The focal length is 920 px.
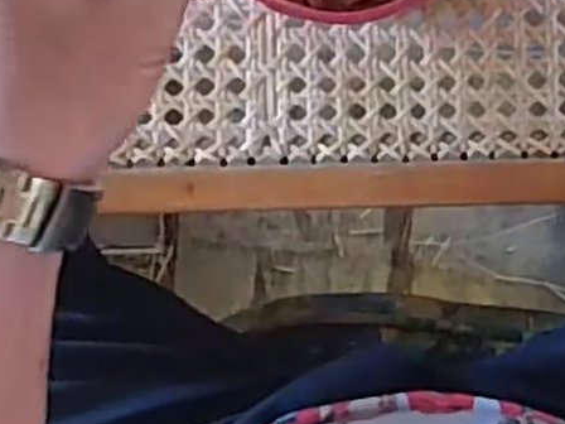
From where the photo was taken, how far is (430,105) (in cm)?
45.9

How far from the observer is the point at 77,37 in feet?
0.980

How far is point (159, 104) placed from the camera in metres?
0.469

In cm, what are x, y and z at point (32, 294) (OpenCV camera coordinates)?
(-8.4, 2.7, 32.9)

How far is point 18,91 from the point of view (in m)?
0.301

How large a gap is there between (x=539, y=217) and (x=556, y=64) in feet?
1.612

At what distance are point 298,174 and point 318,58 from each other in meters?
0.059

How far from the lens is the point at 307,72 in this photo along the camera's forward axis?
461 millimetres

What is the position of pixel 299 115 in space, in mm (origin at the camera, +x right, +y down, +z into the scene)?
(9, -49, 464)

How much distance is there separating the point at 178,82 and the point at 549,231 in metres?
0.567

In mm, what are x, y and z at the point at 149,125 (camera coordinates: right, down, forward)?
(-65, -43, 469)

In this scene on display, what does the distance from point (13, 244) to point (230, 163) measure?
175mm

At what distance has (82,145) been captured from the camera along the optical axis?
30.6cm

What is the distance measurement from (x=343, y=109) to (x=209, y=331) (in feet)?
0.549

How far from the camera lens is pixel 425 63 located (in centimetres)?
45.7

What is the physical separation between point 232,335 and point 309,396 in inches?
5.17

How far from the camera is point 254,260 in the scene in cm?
94.8

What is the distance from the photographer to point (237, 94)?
0.466 m
